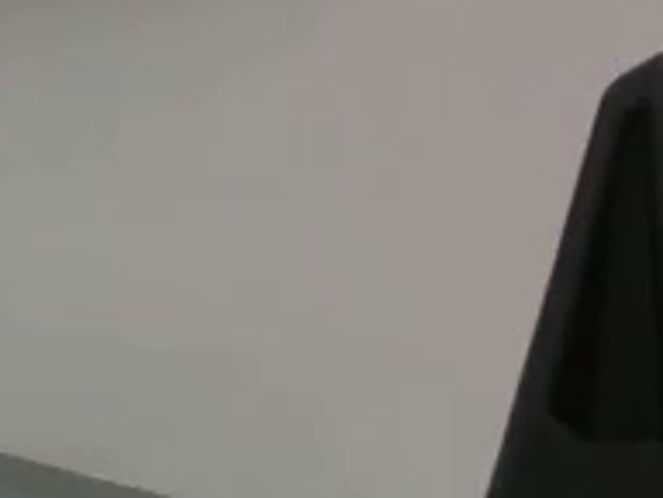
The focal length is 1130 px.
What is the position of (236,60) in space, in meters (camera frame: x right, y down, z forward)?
(-0.033, -0.068, 0.425)

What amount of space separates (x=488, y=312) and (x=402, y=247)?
0.037 meters

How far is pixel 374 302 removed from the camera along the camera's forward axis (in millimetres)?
354

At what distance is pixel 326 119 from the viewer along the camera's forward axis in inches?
15.88

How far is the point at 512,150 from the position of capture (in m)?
0.388

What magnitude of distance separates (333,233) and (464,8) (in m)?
0.118

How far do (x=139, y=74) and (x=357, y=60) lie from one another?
0.247 ft

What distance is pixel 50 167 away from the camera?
39.9cm

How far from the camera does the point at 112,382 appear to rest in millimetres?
346

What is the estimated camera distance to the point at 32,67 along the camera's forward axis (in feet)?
1.408

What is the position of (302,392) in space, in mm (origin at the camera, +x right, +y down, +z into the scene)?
(-7, 40, 338)

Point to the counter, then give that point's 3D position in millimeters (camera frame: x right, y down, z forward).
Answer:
(205, 25), at (-45, -83, 437)

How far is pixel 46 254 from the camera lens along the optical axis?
14.80 inches

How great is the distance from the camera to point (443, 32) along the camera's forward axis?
426 mm
